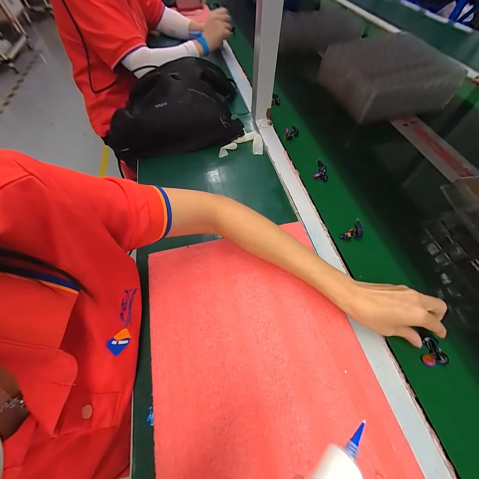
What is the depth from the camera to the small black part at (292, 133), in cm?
51.8
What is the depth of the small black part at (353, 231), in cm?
36.3
